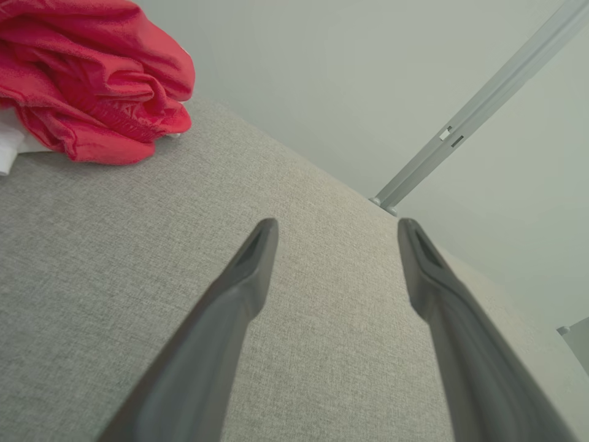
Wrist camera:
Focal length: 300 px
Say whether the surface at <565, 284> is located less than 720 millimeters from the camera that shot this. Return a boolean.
false
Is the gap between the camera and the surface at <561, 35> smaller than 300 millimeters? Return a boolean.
false
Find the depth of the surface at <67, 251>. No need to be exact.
182 millimeters
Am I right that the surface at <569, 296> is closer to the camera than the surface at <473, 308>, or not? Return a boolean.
false
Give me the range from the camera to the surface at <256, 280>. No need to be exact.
81 millimeters
